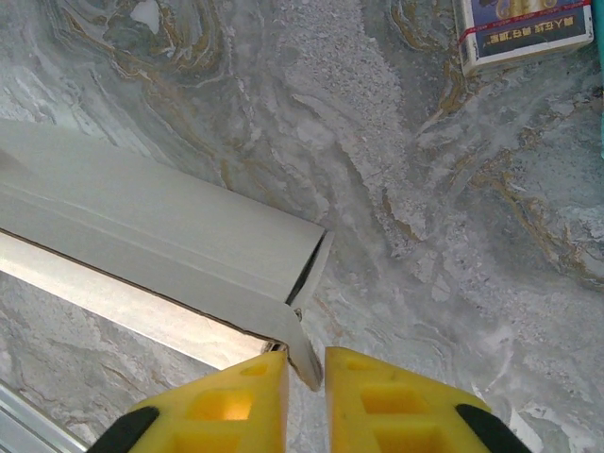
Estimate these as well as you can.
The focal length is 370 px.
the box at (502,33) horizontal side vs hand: right
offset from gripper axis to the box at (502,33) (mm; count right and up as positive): 104, 82
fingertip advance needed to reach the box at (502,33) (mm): 147
